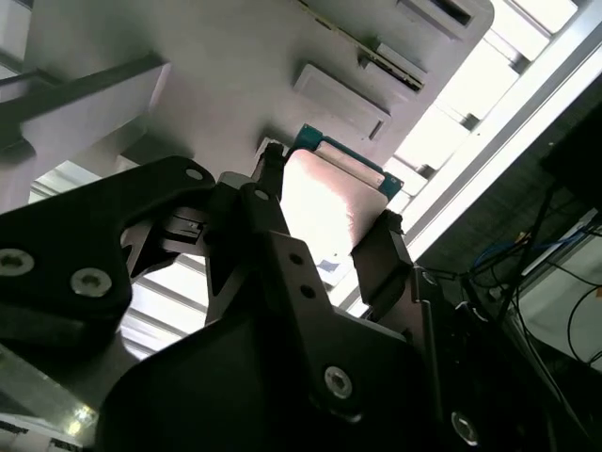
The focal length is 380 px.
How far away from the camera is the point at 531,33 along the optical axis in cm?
20.3

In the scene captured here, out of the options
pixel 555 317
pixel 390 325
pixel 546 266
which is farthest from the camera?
pixel 555 317

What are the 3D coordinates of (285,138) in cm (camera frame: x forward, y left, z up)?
(23.4, 0.9, 5.3)

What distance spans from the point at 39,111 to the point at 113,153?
132 mm

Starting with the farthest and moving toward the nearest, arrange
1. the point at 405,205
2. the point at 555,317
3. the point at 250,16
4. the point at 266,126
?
the point at 555,317, the point at 405,205, the point at 266,126, the point at 250,16

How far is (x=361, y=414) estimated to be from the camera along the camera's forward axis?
6.1cm

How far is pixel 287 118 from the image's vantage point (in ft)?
0.74

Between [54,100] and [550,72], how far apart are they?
0.25m

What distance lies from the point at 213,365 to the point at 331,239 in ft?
0.33

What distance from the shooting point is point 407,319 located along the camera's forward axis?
3.94 inches

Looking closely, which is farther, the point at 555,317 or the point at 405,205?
the point at 555,317

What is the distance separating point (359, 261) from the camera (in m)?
0.15

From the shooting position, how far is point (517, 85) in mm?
217

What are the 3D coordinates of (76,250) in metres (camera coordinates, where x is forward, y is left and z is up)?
(0.068, 0.041, -0.005)

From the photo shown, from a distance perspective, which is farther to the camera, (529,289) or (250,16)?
(529,289)

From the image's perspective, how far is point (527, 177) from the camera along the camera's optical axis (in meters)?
1.12

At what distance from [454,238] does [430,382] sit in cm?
128.2

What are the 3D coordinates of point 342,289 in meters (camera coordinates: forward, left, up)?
(0.304, -0.035, -0.053)

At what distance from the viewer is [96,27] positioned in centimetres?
20.7

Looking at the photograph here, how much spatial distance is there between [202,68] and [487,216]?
1.19 m

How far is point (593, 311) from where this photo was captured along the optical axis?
1.20 m

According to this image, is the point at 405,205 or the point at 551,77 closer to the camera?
the point at 551,77
